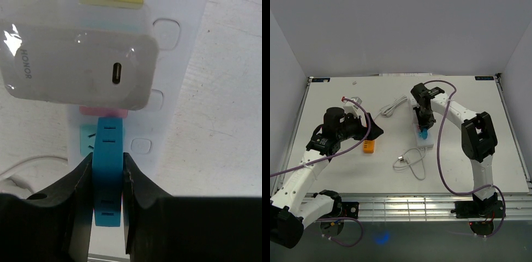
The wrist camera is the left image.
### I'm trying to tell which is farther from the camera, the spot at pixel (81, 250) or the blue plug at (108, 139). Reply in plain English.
In this photo, of the spot at pixel (81, 250) and the blue plug at (108, 139), the more distant one is the blue plug at (108, 139).

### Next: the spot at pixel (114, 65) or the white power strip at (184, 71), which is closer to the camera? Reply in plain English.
Of the spot at pixel (114, 65) and the white power strip at (184, 71), the camera is closer to the spot at pixel (114, 65).

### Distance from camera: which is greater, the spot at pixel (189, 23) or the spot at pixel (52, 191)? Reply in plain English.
Ranking the spot at pixel (189, 23) and the spot at pixel (52, 191) by depth, the farther comes out as the spot at pixel (189, 23).

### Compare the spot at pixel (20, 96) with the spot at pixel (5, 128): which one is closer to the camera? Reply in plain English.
Measured from the camera, the closer of the spot at pixel (20, 96) and the spot at pixel (5, 128) is the spot at pixel (20, 96).

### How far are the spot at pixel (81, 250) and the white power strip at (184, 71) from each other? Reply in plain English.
A string stretched from the spot at pixel (81, 250) to the white power strip at (184, 71) would measure 4.3 inches.

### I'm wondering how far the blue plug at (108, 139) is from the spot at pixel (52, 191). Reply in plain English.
The distance of the spot at pixel (52, 191) from the blue plug at (108, 139) is about 2.1 inches.

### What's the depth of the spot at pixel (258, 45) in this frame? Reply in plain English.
In this image, the depth of the spot at pixel (258, 45) is roughly 6.0 inches.

